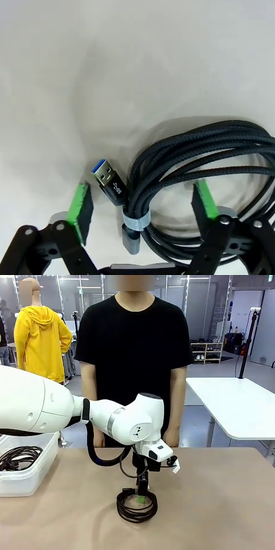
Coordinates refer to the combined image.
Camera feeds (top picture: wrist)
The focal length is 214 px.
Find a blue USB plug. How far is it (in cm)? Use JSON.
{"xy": [109, 180], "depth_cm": 13.0}
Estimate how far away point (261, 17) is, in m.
0.097
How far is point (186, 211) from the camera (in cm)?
16.4
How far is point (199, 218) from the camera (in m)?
0.121
